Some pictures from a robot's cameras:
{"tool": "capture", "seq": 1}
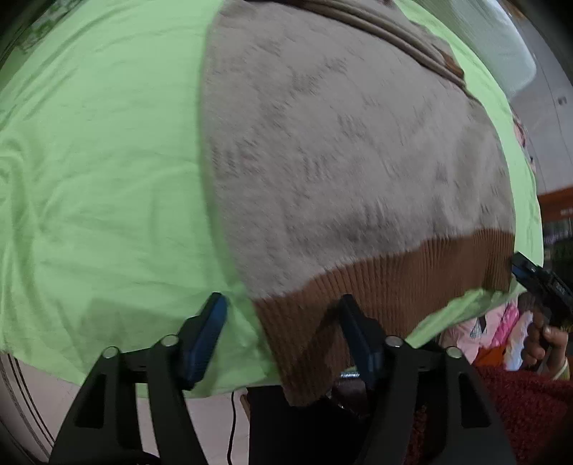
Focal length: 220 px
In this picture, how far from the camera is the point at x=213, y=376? 0.118 m
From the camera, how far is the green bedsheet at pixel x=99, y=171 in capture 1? 0.107 m
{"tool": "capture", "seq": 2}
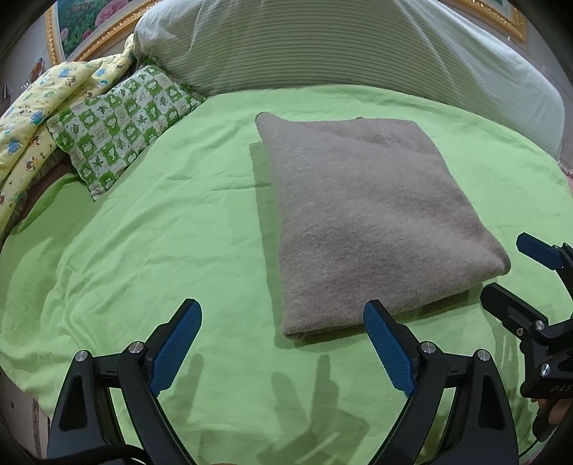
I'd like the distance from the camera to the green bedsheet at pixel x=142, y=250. 0.256 m
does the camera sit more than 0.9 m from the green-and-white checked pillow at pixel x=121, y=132 no
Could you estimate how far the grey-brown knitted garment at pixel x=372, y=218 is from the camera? 0.181 m
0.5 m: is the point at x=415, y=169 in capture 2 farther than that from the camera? no
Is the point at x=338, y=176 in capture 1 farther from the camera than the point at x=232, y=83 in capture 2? no
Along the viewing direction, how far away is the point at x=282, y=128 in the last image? 0.283 m
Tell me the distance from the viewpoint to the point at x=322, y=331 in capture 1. 0.132 m
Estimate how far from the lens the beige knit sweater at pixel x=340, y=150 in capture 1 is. 0.148 m
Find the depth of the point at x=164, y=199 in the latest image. 0.312 m
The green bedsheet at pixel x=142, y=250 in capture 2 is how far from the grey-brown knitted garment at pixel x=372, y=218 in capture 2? 0.279 m
